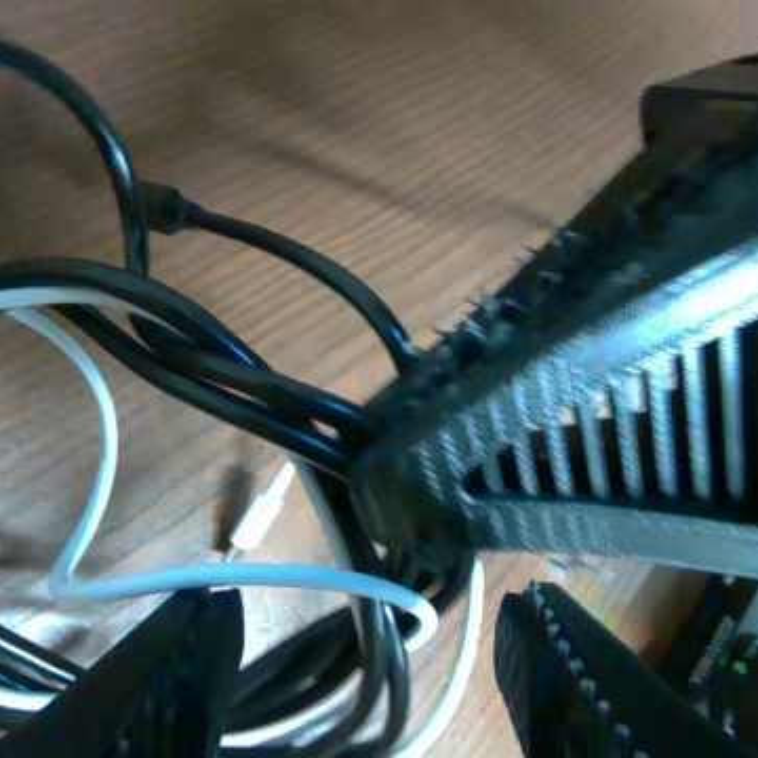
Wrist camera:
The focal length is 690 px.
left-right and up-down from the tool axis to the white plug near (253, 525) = left by 4 centimetres, then down by 6 centimetres
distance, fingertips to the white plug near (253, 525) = 12 centimetres
